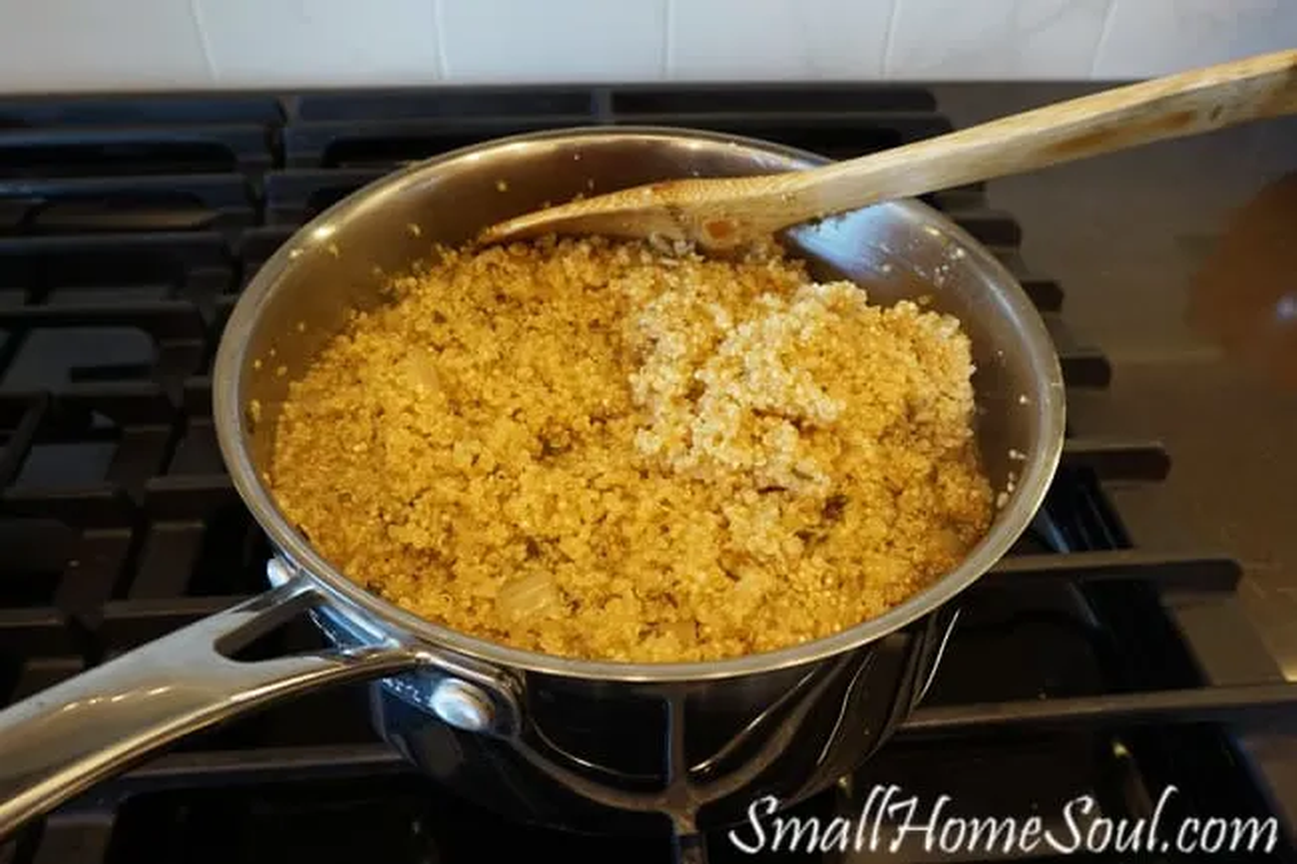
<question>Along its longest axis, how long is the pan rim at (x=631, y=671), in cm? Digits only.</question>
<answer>20.3</answer>
